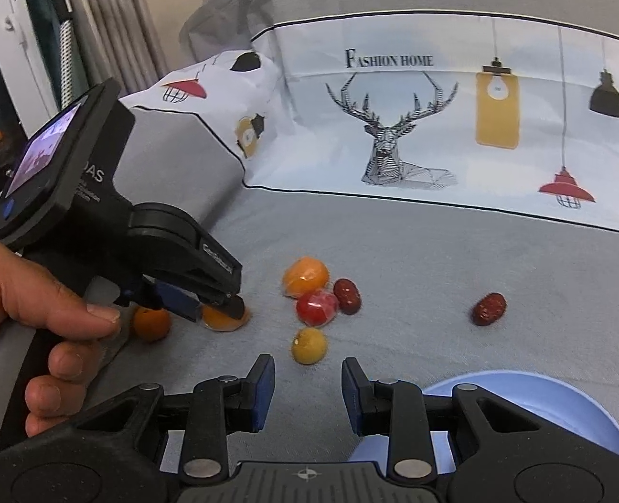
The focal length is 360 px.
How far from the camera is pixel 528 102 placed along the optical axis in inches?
15.52

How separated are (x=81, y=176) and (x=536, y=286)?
0.347 meters

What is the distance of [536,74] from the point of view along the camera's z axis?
0.376m

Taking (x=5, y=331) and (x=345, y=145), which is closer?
(x=5, y=331)

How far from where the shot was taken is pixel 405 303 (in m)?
0.301

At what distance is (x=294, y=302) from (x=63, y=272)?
0.698ft

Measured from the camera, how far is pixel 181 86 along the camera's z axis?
455 mm

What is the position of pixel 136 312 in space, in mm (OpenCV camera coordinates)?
(-168, 57, 317)

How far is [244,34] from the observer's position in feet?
1.965

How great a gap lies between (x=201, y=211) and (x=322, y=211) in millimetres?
145

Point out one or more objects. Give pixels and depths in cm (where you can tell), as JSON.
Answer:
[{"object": "small yellow fruit", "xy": [309, 346], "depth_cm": 26.3}, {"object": "blue plate", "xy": [550, 405], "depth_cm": 18.4}, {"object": "printed deer cushion", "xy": [455, 119], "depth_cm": 44.8}, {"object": "window", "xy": [25, 33]}]

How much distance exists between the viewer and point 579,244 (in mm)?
305

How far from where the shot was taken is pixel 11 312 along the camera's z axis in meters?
0.108

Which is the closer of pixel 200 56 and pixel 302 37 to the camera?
pixel 302 37

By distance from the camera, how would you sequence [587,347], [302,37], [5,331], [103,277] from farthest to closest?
1. [302,37]
2. [587,347]
3. [103,277]
4. [5,331]

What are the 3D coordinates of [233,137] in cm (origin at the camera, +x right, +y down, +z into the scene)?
(-10.1, -15.4, 45.7)

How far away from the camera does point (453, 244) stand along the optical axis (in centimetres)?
34.5

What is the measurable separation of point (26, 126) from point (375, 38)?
101.7 centimetres
